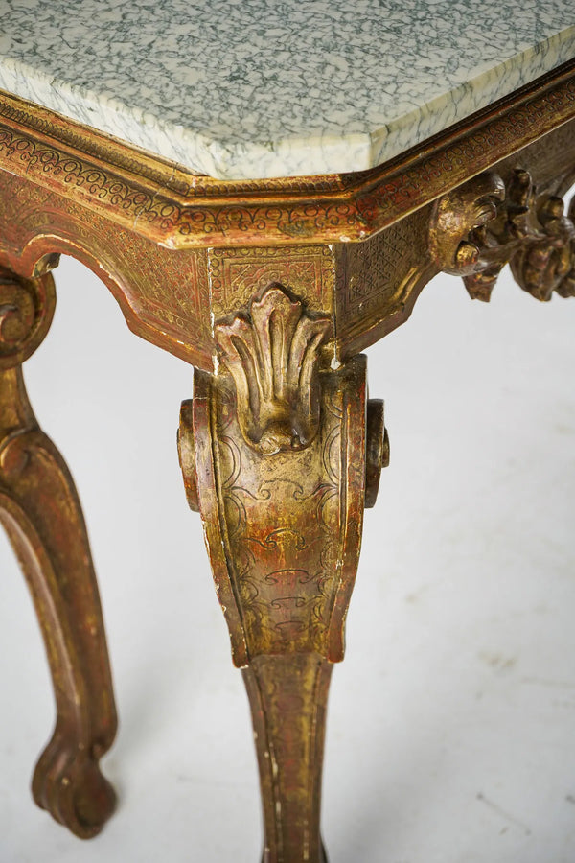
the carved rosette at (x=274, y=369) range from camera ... 1.3 meters
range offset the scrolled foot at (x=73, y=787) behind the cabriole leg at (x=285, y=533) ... 0.5 meters
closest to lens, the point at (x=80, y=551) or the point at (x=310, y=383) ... the point at (x=310, y=383)
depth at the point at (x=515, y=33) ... 1.4 meters
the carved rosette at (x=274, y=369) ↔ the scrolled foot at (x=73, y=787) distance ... 0.7 meters
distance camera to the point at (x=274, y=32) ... 1.4 meters
